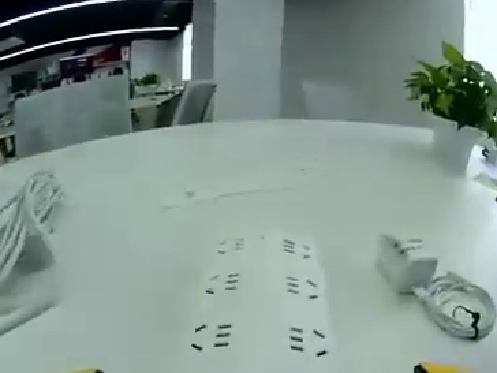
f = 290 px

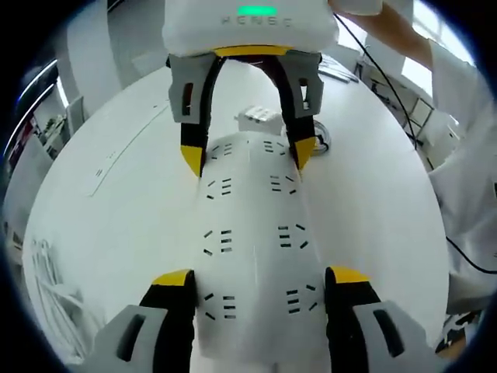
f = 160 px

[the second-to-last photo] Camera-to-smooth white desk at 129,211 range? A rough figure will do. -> 0.3m.
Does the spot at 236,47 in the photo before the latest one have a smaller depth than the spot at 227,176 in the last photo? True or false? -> False.
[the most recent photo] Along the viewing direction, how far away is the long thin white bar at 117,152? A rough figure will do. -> 0.2m.
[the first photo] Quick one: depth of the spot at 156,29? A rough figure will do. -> 4.4m.
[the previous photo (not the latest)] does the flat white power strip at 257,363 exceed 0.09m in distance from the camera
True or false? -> True.
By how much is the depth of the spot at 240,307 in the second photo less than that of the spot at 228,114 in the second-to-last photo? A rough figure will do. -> 2.5m.
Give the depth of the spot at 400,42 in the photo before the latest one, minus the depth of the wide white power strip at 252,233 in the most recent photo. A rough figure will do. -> 1.9m.
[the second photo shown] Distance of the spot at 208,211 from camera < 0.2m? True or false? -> True.
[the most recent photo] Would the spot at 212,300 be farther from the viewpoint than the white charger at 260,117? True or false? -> False.
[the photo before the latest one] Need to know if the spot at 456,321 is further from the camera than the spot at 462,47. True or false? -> False.
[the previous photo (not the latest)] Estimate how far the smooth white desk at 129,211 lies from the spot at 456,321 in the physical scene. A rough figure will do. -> 0.4m.
